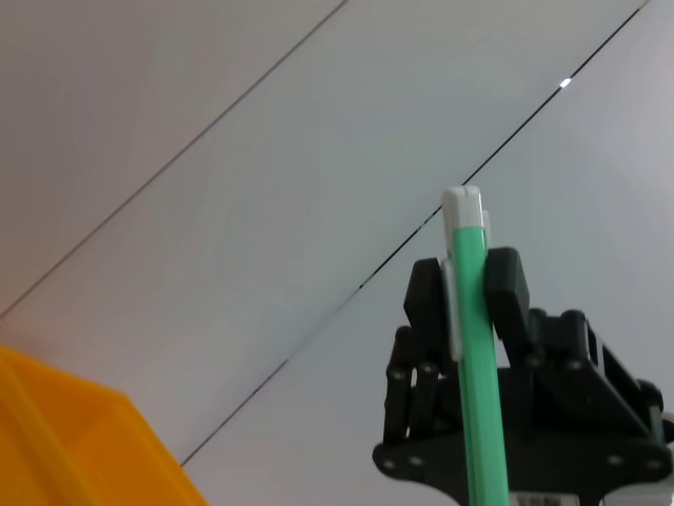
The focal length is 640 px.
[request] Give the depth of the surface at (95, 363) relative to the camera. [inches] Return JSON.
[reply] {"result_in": 20.3}
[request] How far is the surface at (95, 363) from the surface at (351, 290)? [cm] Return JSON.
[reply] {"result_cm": 35.3}
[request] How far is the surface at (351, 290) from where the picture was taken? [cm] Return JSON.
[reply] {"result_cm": 79.3}
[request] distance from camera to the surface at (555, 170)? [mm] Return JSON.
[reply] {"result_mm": 816}
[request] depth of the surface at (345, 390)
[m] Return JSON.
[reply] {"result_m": 0.763}
